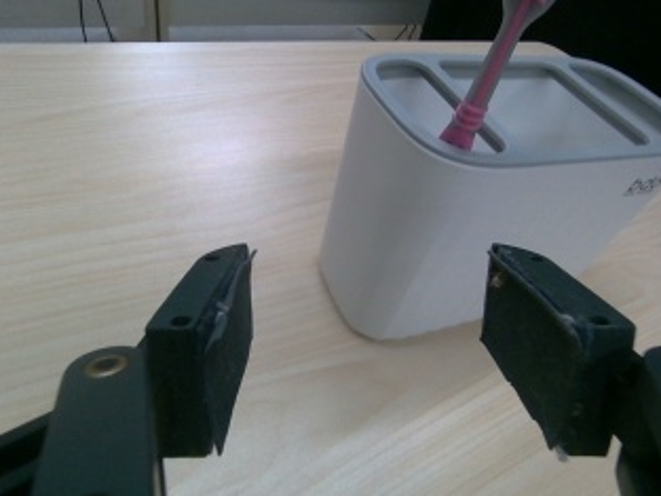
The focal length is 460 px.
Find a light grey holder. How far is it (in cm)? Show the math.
Pixel: (417, 281)
Opposite edges: (335, 195), (648, 201)
Span in the image = √((648 − 335)² + (201 − 195)²) = 313 px
Real span ≈ 13.9 cm
Depth = focal length × real span / span in the image = 460 × 13.9 / 313 = 20.4 cm
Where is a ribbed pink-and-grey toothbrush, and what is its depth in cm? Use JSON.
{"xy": [469, 108], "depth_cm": 13.4}
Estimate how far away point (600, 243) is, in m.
0.22
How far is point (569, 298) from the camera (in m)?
0.08
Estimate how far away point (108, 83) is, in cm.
33.9
